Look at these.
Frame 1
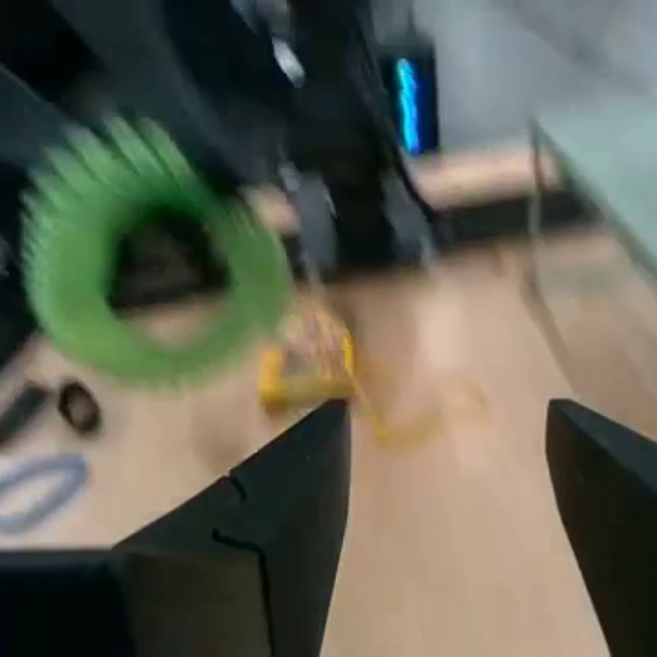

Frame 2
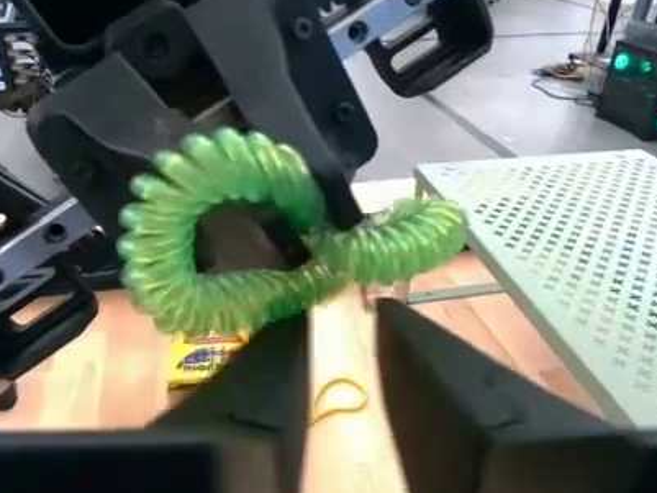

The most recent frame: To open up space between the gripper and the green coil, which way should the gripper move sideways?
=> Right
